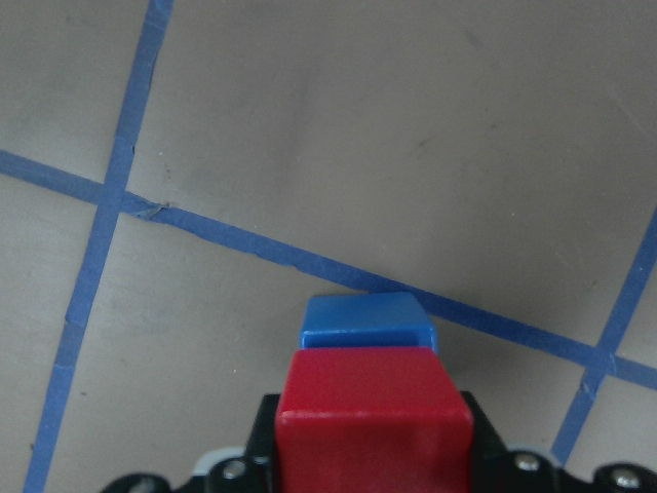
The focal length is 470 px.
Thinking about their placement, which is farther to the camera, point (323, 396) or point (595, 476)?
point (323, 396)

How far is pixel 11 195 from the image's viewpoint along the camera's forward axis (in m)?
0.213

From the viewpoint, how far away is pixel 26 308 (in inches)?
8.66

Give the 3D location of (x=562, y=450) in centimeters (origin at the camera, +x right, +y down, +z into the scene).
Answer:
(10.9, 10.0, 22.8)

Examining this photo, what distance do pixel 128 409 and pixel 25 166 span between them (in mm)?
121

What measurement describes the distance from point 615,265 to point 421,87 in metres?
0.119

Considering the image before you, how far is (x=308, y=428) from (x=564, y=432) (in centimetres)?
16.5

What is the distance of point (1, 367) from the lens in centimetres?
22.4

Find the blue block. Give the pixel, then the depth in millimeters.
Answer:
[364, 321], 178 millimeters

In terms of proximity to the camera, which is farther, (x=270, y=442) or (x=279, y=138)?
(x=279, y=138)

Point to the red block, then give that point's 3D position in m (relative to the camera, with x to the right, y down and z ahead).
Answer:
[376, 412], at (0.010, 0.042, 0.119)

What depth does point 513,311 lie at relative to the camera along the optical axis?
21.8 cm

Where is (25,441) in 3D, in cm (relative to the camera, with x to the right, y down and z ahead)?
(-15.1, 9.6, 23.0)

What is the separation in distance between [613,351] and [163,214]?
216mm

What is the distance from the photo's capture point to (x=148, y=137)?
208 millimetres

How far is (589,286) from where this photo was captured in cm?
21.6

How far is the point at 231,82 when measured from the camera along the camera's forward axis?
205 mm

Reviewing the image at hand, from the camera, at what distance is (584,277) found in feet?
0.707
